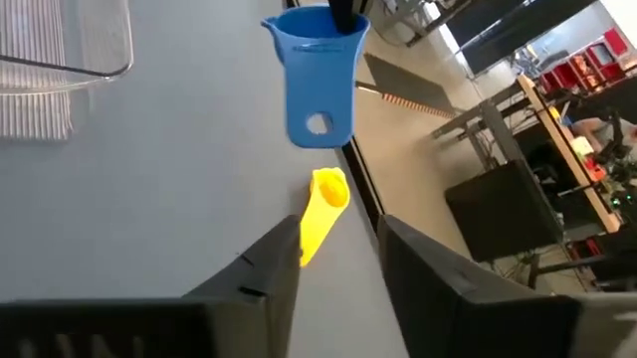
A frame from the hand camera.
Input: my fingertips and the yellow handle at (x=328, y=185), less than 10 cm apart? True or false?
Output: False
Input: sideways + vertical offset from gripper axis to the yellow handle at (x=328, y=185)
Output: Right 0.4 cm and down 8.6 cm
